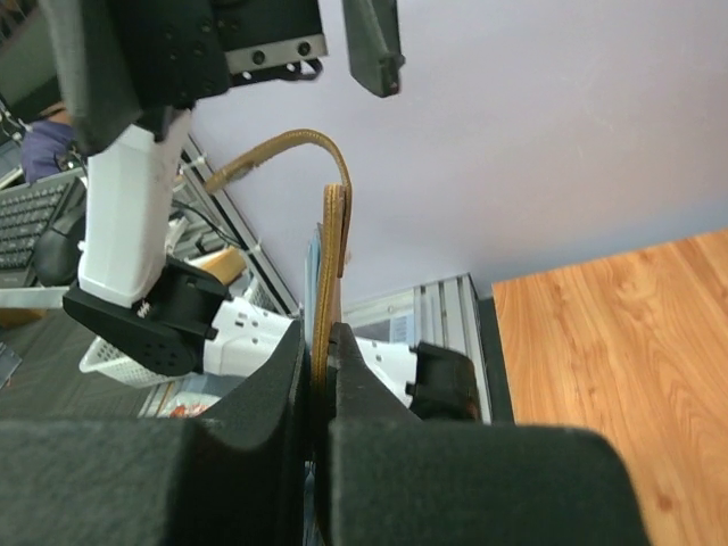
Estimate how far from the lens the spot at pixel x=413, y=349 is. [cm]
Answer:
Roughly 48.1 cm
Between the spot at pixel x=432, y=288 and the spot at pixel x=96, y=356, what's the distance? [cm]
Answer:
Roughly 60.7 cm
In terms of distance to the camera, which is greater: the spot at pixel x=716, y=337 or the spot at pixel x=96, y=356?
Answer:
The spot at pixel x=96, y=356
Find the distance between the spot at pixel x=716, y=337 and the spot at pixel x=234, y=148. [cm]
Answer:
Roughly 62.8 cm
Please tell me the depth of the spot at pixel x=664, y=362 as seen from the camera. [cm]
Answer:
Roughly 54.1 cm
